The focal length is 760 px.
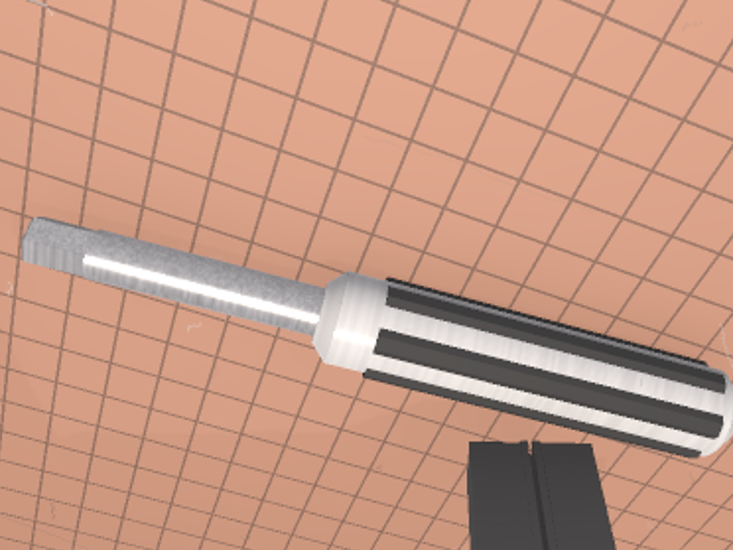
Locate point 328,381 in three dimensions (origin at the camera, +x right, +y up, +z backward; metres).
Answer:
(-0.008, -0.021, -0.153)

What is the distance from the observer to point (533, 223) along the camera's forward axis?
5.05 inches

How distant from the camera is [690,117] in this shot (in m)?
0.115

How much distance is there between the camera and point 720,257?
12.8 centimetres

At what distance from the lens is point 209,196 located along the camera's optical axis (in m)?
0.131

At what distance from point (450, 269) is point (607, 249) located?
28 millimetres

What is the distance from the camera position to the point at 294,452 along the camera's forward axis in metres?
0.166

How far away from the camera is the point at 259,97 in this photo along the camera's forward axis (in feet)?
0.393

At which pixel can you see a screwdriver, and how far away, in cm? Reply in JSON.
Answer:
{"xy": [430, 342], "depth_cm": 12.5}

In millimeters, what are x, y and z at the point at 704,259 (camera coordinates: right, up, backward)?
(60, 3, -129)

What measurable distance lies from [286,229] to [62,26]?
0.046 m

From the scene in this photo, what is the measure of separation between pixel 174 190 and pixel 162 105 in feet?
0.050

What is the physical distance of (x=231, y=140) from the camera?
0.125 metres

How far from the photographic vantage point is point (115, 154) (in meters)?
0.128
